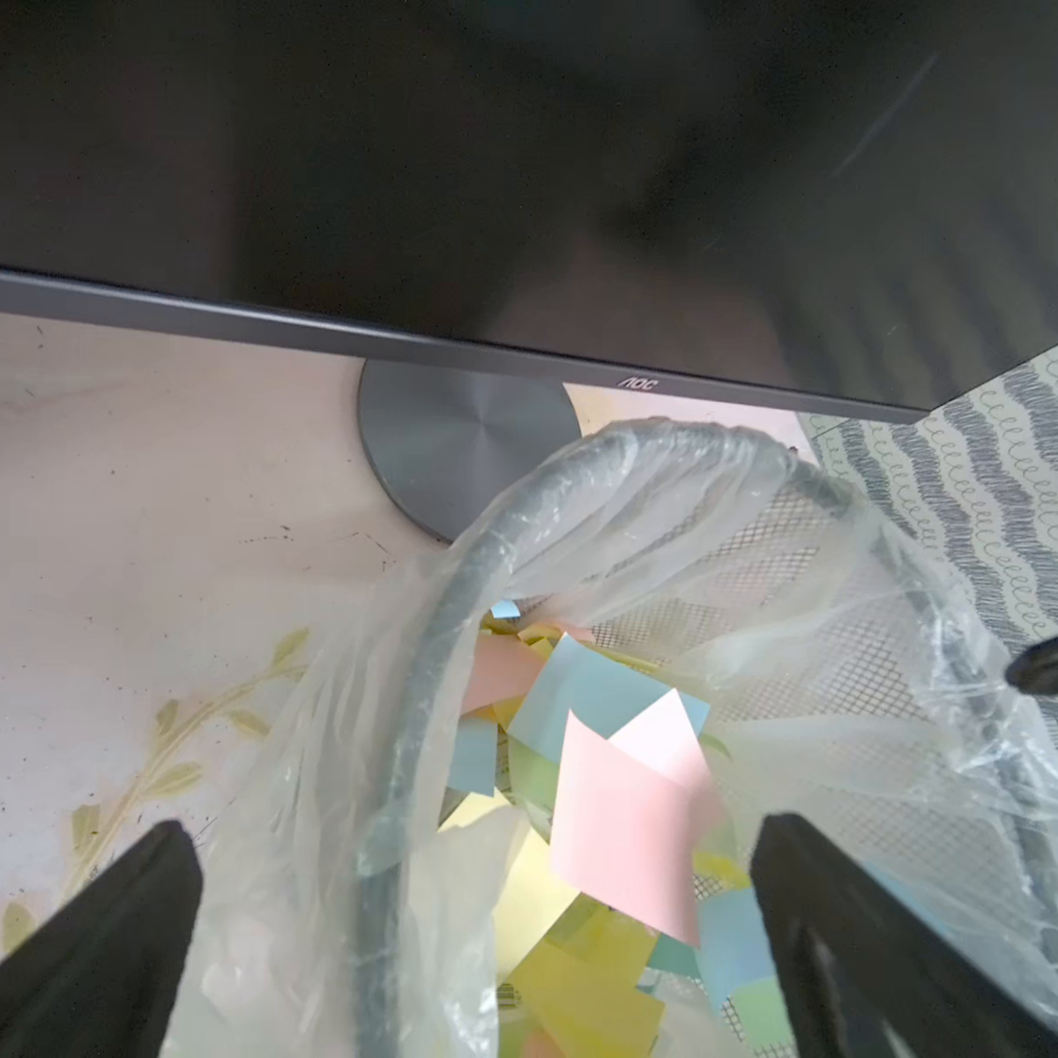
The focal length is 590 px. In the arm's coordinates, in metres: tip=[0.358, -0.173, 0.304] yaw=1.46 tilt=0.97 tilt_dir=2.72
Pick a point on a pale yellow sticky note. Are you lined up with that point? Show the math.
Pale yellow sticky note: pixel (532, 901)
Spot straight below the gripper: (436, 845)
Offset right in the image ≈ 0.076 m
Offset up in the image ≈ -0.022 m
Image right, in the arm's axes = (cos(yaw), sin(yaw)) = (cos(1.46), sin(1.46)) = (0.111, 0.994)
Image up, in the arm's axes = (-sin(yaw), cos(yaw)) = (-0.994, 0.111)
Move = offset right × image right + offset up × image up = 0.076 × (0.111, 0.994) + (-0.022) × (-0.994, 0.111) = (0.030, 0.073) m
Goal = tip + move = (0.358, -0.173) + (0.030, 0.073) = (0.388, -0.100) m
Distance to move = √(0.030² + 0.073²) = 0.079 m
Lined up (within 0.02 m)? 0.079 ≥ 0.02, so no
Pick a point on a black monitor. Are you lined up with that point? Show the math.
Black monitor: pixel (798, 204)
Spot straight below the gripper: (436, 845)
Offset right in the image ≈ 0.126 m
Offset up in the image ≈ 0.195 m
Image right, in the arm's axes = (cos(yaw), sin(yaw)) = (cos(1.46), sin(1.46)) = (0.111, 0.994)
Image up, in the arm's axes = (-sin(yaw), cos(yaw)) = (-0.994, 0.111)
Move = offset right × image right + offset up × image up = 0.126 × (0.111, 0.994) + 0.195 × (-0.994, 0.111) = (-0.180, 0.147) m
Goal = tip + move = (0.358, -0.173) + (-0.180, 0.147) = (0.178, -0.026) m
Distance to move = √((-0.180)² + 0.147²) = 0.232 m
Lined up (within 0.02 m)? 0.232 ≥ 0.02, so no
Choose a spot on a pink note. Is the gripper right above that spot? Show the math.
Pink note: pixel (622, 843)
Spot straight below the gripper: (436, 845)
Offset right in the image ≈ 0.099 m
Offset up in the image ≈ -0.004 m
Image right, in the arm's axes = (cos(yaw), sin(yaw)) = (cos(1.46), sin(1.46)) = (0.111, 0.994)
Image up, in the arm's axes = (-sin(yaw), cos(yaw)) = (-0.994, 0.111)
Move = offset right × image right + offset up × image up = 0.099 × (0.111, 0.994) + (-0.004) × (-0.994, 0.111) = (0.015, 0.098) m
Goal = tip + move = (0.358, -0.173) + (0.015, 0.098) = (0.373, -0.075) m
Distance to move = √(0.015² + 0.098²) = 0.099 m
Lined up (within 0.02 m)? 0.099 ≥ 0.02, so no
